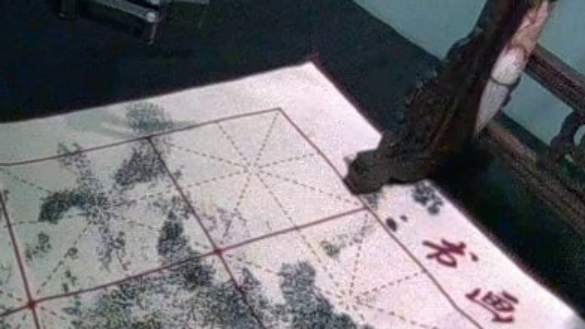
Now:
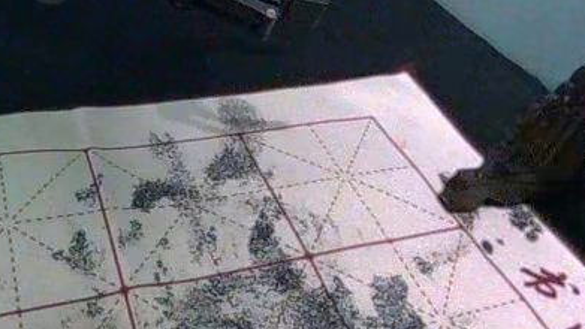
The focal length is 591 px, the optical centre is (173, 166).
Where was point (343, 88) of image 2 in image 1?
[250, 83]
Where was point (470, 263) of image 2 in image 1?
[375, 242]
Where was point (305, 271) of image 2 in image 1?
[214, 266]
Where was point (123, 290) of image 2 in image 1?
[30, 305]
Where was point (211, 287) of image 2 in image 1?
[121, 292]
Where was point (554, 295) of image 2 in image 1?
[454, 264]
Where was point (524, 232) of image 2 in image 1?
[426, 206]
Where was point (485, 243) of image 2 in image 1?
[389, 220]
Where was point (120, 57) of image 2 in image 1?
[27, 71]
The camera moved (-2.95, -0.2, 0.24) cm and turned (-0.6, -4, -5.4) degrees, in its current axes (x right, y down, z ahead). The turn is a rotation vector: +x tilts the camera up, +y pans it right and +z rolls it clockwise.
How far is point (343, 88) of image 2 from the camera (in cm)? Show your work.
In image 1: (250, 83)
Lens distortion: small
Without the rotation = (250, 83) rotated by (0.6, 4, 5.4) degrees = (300, 85)
Parallax in x = 300 - 343 = -43 px
Pixels from centre = 300 - 173 = 127 px
Depth = (focal length * move right - pixels from centre * move ahead) / parallax = (591 * (-2.95) - 127 * 0.24) / (-43) = (-1743.45 - 30.48) / (-43) = -1773.93 / (-43) = 41.3 cm
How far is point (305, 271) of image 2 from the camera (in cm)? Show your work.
In image 1: (214, 266)
Lens distortion: small
Without the rotation = (214, 266) rotated by (0.6, 4, 5.4) degrees = (246, 266)
Parallax in x = 246 - 305 = -59 px
Pixels from centre = 246 - 173 = 73 px
Depth = (focal length * move right - pixels from centre * move ahead) / parallax = (591 * (-2.95) - 73 * 0.24) / (-59) = (-1743.45 - 17.52) / (-59) = -1760.97 / (-59) = 29.8 cm
